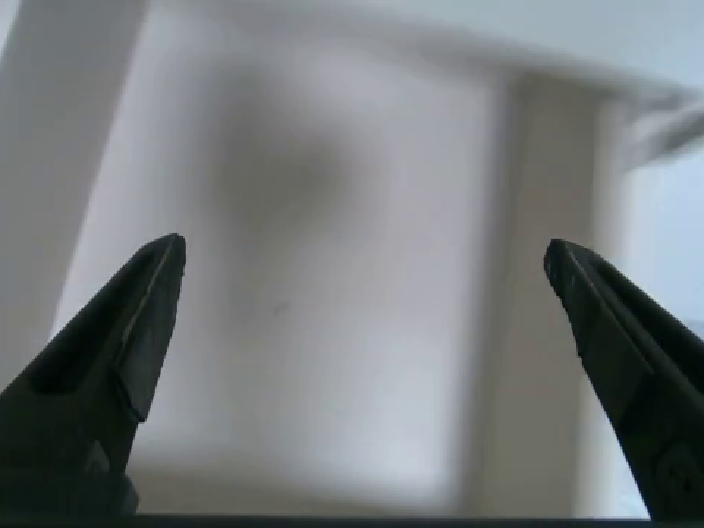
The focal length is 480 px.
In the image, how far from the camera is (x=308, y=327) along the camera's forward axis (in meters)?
0.35

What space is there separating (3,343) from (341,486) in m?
0.23

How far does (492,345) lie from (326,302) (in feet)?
0.42

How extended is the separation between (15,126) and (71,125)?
0.193ft

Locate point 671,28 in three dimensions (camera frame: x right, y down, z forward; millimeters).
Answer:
(152, -112, 233)

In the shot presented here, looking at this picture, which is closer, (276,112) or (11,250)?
(11,250)

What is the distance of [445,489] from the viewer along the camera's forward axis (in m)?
0.34

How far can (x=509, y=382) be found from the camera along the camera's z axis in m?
0.33

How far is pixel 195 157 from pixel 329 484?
0.25 m

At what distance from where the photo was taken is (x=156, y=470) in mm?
307

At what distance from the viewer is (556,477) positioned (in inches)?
10.33

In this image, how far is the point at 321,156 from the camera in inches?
14.85

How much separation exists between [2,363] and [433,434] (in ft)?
0.94

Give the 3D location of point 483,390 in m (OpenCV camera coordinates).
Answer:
(0.097, 0.094, 0.359)

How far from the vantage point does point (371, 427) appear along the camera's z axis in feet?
1.11

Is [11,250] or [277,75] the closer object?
[11,250]

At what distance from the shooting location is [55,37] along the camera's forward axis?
0.889ft

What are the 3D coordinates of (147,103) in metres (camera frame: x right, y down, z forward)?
(-0.154, -0.121, 0.354)

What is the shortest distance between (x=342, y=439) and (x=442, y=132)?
25.4 cm

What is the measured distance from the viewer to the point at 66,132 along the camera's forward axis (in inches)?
11.90
